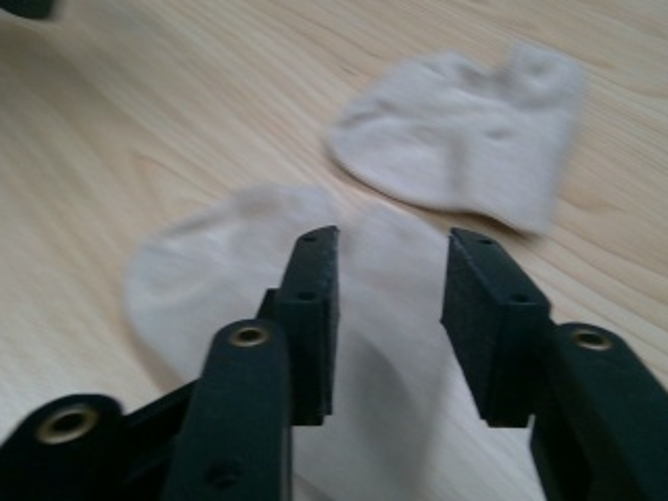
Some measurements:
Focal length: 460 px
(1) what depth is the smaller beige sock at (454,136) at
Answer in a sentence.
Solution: The distance between the lens and the smaller beige sock at (454,136) is 180 millimeters.
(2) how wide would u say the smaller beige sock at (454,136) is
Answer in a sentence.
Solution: Edge to edge, the smaller beige sock at (454,136) spans 86 millimeters.
